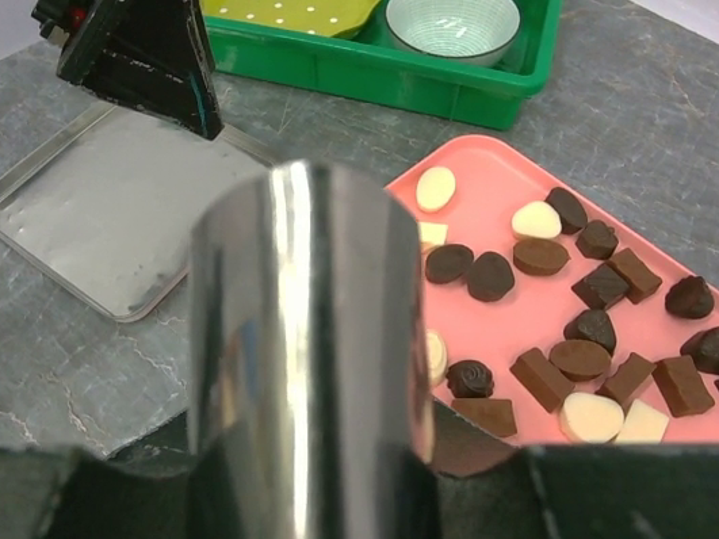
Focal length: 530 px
Operator: Does hugging the left side of the frame give less or more clearance from the pink tray at [498, 180] than hugging the right side?
A. more B. less
Robot: A
Operator: To hold on to the pink tray at [498, 180] for as long as possible while panning, which way should the camera go, right or left?
A. left B. right
Robot: B
